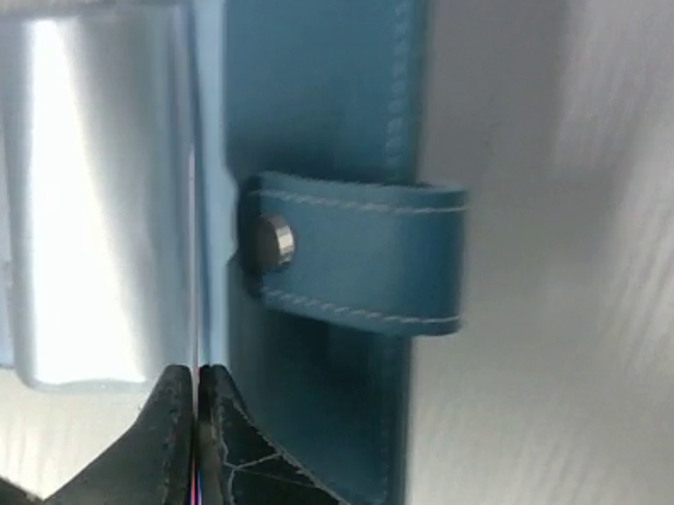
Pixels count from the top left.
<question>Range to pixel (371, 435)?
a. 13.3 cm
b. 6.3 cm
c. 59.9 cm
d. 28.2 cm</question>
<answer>a</answer>
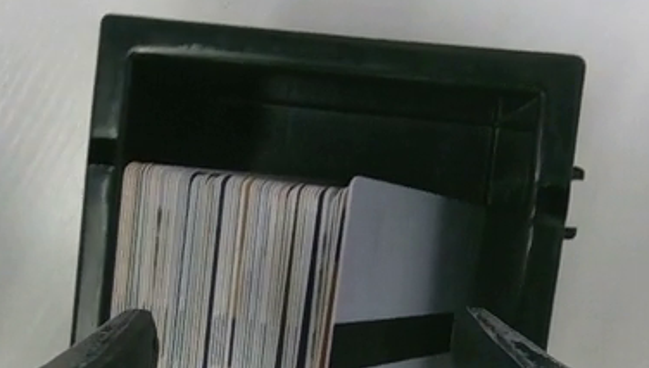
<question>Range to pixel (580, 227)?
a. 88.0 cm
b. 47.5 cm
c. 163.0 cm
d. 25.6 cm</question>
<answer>d</answer>
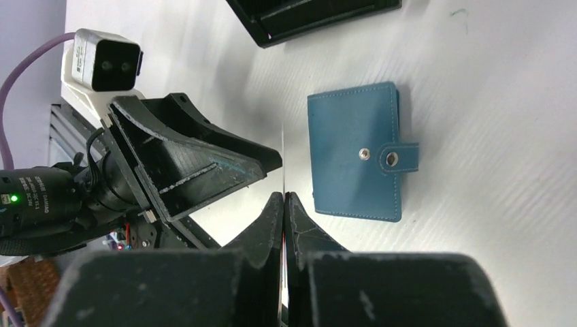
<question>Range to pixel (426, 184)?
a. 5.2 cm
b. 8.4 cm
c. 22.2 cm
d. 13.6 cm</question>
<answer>c</answer>
